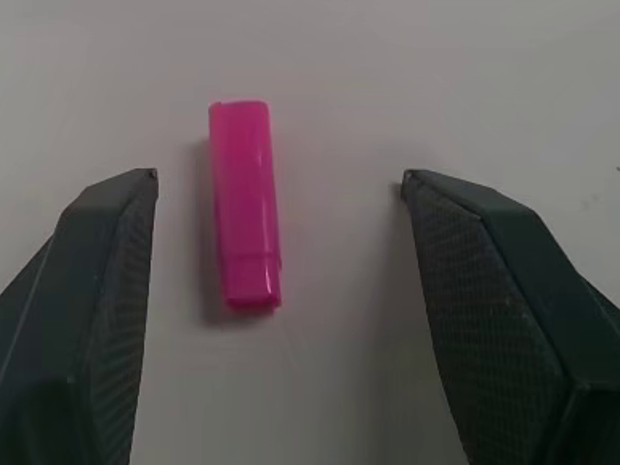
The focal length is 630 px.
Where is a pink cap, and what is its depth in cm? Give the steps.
Location: (241, 124)
Endpoints: (237, 101), (252, 308)
Size in pixels = √((252 - 237)² + (308 - 101)²) = 208 px
Real size ≈ 3.4 cm
Depth = focal length × real size / size in pixels = 630 × 3.4 / 208 = 10.3 cm
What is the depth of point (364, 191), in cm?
10.9
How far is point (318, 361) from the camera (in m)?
0.097
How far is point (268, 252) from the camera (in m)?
0.098
